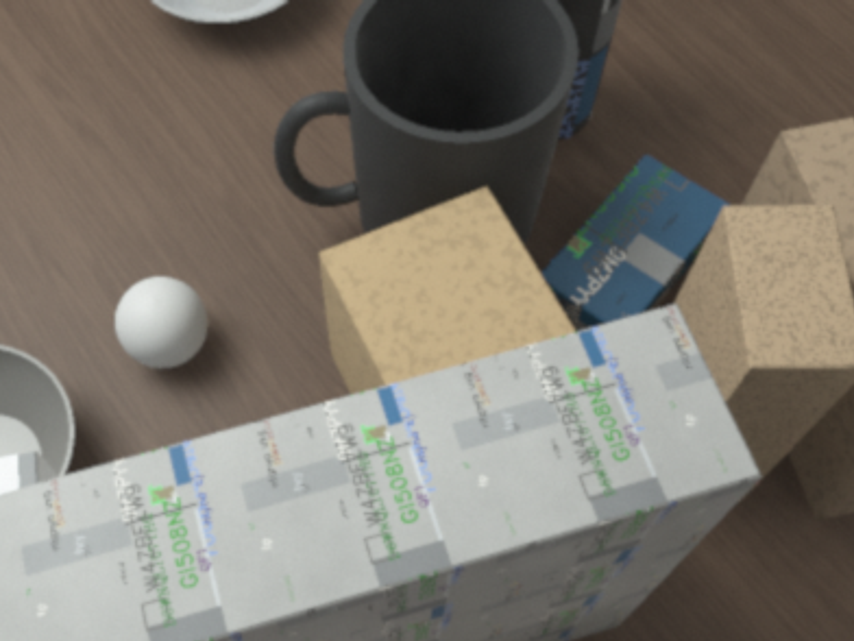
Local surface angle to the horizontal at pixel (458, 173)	89°
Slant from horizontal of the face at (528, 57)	88°
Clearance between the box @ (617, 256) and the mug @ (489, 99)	2.1 centimeters
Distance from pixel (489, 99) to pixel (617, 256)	10.2 centimeters
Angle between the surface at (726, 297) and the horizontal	89°
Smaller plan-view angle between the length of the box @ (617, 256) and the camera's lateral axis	52°
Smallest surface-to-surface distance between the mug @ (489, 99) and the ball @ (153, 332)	6.6 centimeters
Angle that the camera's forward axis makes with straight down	29°
